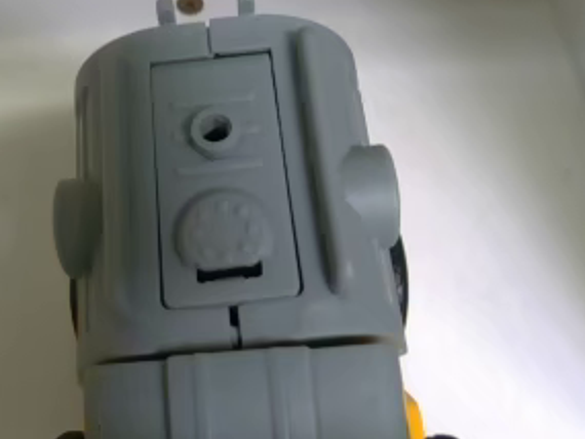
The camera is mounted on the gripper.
[request] The point at (169, 204) or the point at (87, 13): which one is farther away from the camera?
[reply] point at (87, 13)
[request] What's the camera depth reading for the point at (487, 269)? Give it in cm. Round it.
[reply] 17
[request] Find the difference in distance from the camera, the point at (547, 42) versus the point at (583, 259). Give it in cm. Round it.
[reply] 3
[request] How far off is the point at (491, 314) from whoever took this picture? Give it in cm. Round it.
[reply] 17
